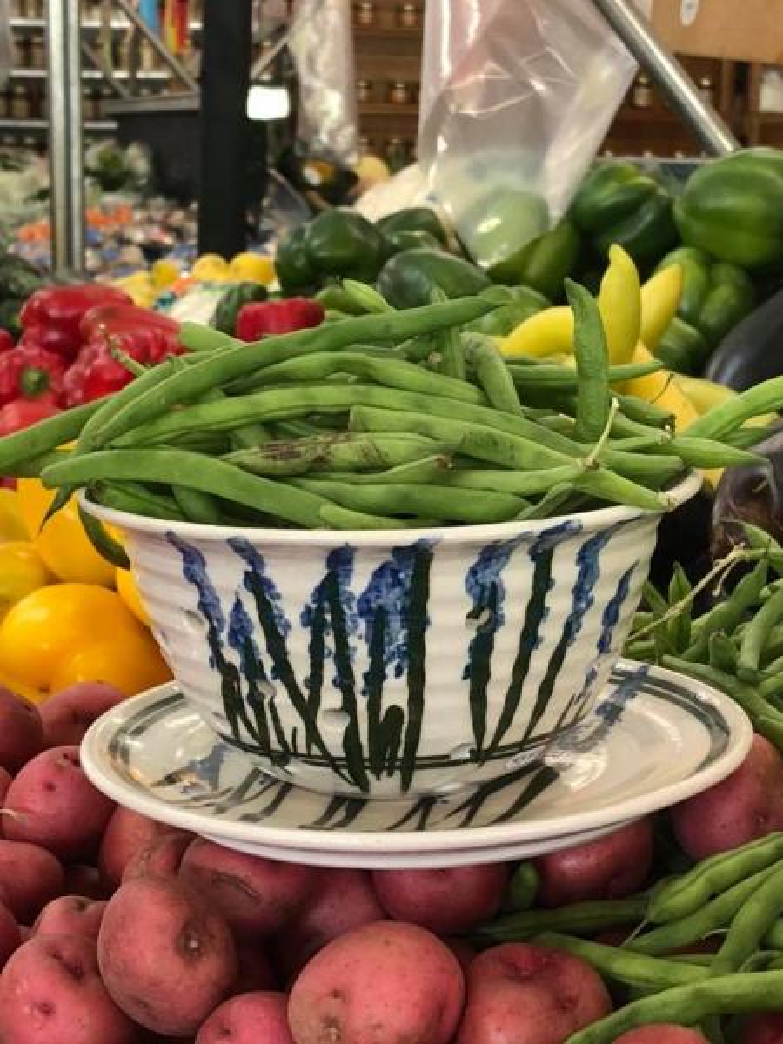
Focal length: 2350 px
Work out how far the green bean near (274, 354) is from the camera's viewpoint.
70.1 cm
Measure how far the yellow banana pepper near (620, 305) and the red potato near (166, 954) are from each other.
57.9 cm
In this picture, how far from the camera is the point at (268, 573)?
66.8 cm
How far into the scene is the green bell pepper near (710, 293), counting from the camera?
152.2 cm
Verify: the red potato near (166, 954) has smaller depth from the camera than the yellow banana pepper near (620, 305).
yes
